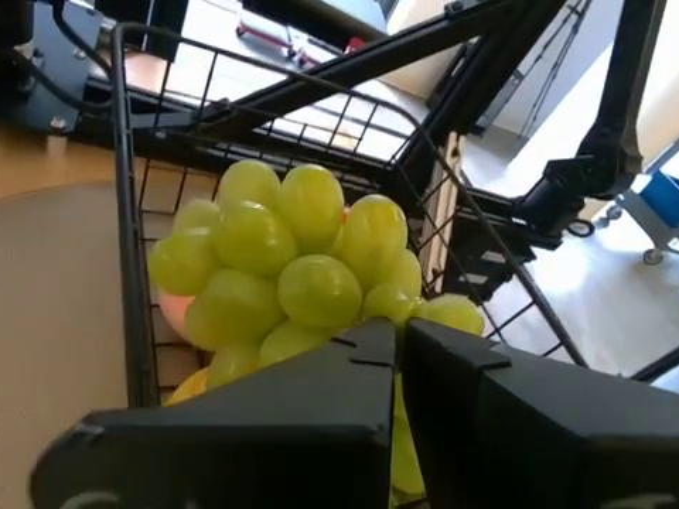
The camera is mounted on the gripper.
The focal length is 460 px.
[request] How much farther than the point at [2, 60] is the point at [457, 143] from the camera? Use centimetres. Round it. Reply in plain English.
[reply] The point at [457, 143] sits 12 cm further back.
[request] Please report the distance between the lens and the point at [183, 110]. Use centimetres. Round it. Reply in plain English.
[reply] It's about 40 cm away.
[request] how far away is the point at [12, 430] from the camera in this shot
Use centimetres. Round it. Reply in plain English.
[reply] 22 cm from the camera.
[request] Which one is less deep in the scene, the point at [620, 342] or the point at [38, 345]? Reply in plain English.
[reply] That would be the point at [38, 345].
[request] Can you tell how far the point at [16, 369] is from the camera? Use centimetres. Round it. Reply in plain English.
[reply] It's about 24 cm away.
